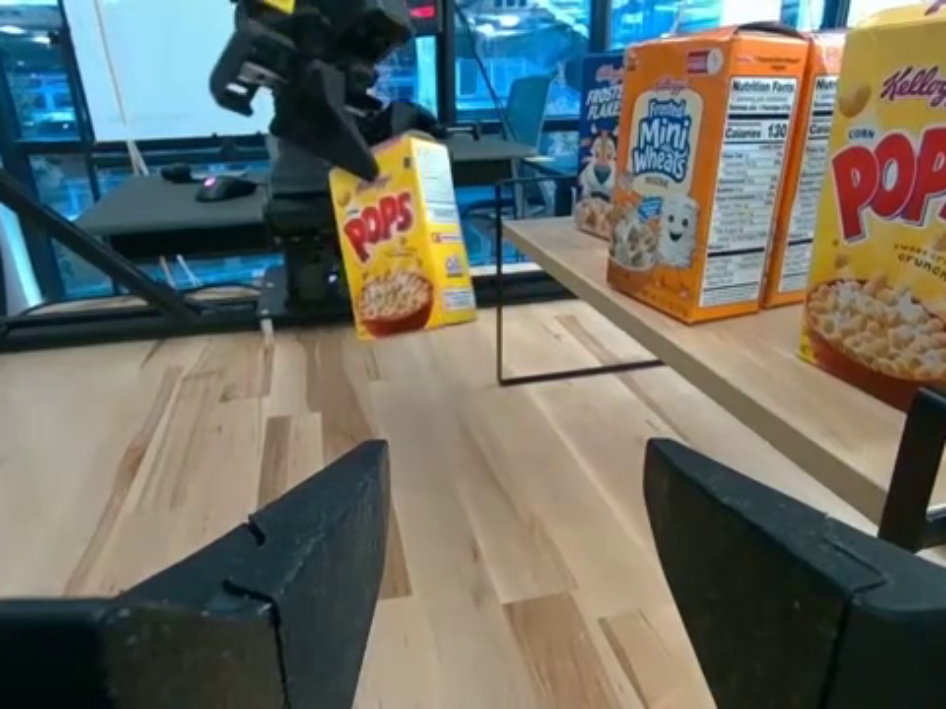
end effector tip to the blue cereal box @ (x=604, y=65) distance:
38.7cm
forward TCP travel left to the orange box @ (x=714, y=79):
18.6cm
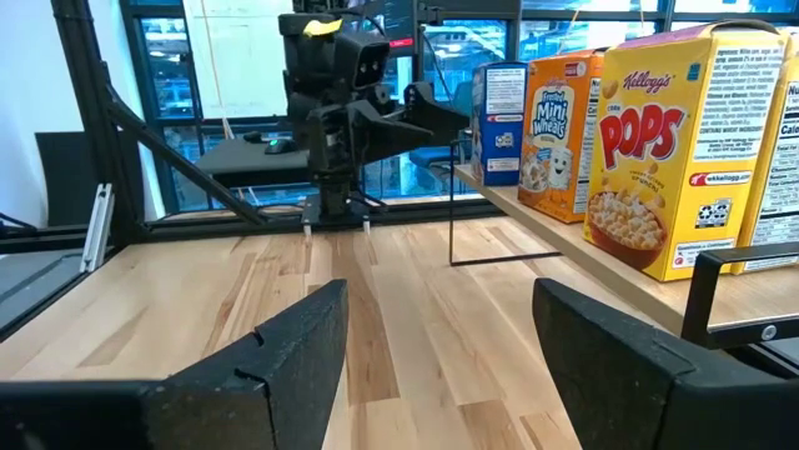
end effector tip to the blue cereal box @ (x=501, y=76) distance:
34.8cm
forward TCP travel left to the yellow box @ (x=769, y=226):
8.9cm
